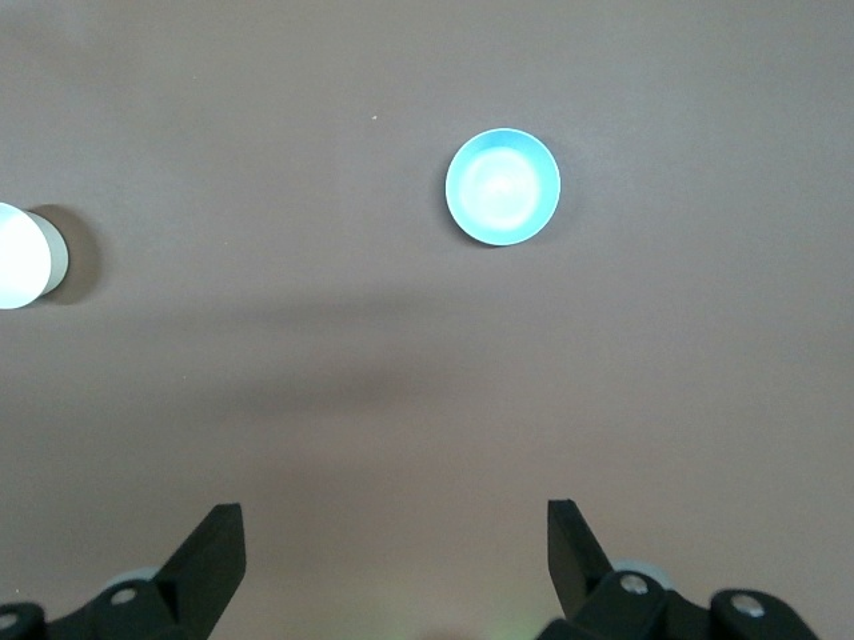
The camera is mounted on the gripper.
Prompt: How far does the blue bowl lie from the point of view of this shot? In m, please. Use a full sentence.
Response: From the viewpoint of this photo, the blue bowl is 0.581 m away.

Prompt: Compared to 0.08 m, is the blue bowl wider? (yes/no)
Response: Yes

